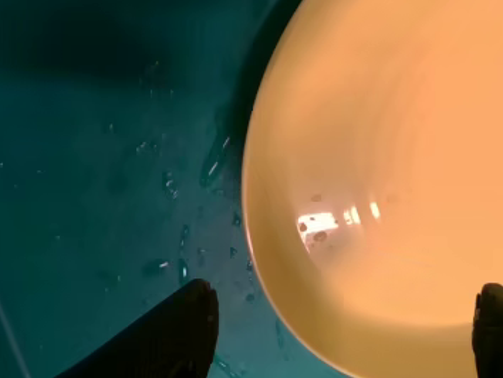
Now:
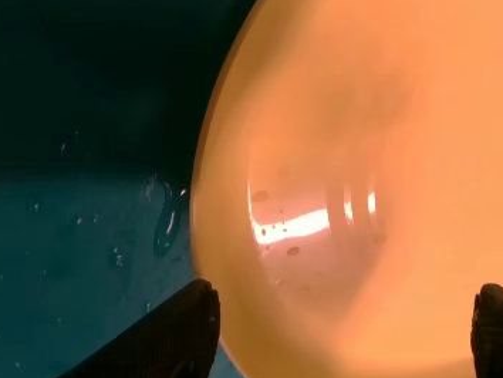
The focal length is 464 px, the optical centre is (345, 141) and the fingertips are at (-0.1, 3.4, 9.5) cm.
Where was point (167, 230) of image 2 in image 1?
[210, 171]
